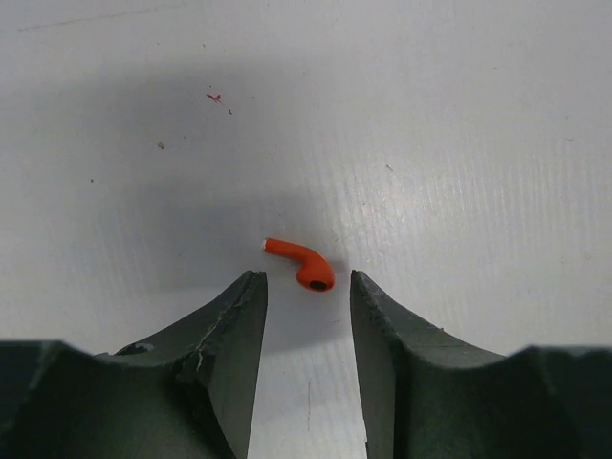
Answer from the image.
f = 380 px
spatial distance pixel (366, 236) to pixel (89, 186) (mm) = 111
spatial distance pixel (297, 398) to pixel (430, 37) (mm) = 161
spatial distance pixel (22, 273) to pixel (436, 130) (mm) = 175
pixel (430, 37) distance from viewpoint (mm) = 150
